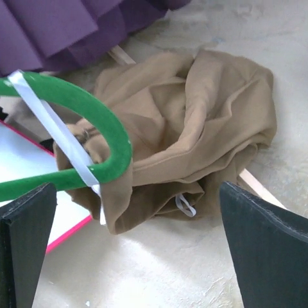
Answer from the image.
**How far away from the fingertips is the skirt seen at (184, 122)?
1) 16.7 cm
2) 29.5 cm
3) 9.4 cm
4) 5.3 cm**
1

